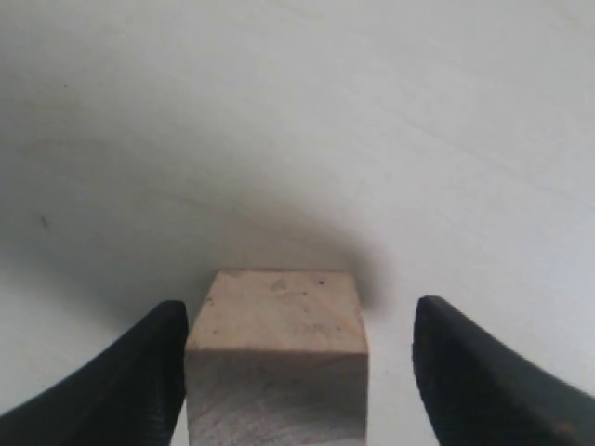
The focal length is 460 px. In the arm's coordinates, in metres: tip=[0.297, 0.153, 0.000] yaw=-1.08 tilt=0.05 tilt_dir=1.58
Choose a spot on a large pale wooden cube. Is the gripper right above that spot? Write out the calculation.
Large pale wooden cube: at (277, 346)
Spot straight below the gripper: (301, 333)
Error right in the image: about -0.005 m
Error up in the image: about 0.012 m, after correcting for the viewing angle (in raw pixels, the point is below the landing spot)
Image right, in the arm's axes = (cos(yaw), sin(yaw)) = (cos(-1.08), sin(-1.08)) = (0.471, -0.882)
Image up, in the arm's axes = (-sin(yaw), cos(yaw)) = (0.882, 0.471)
Move = error right * image right + error up * image up = -0.005 * (0.471, -0.882) + 0.012 * (0.882, 0.471) = (0.008, 0.010) m
Target = tip + move = (0.297, 0.153) + (0.008, 0.010) = (0.305, 0.163) m
Length of the move = sqrt(0.008^2 + 0.010^2) = 0.013 m
Lined up (within 0.02 m)? 0.013 < 0.02, so yes
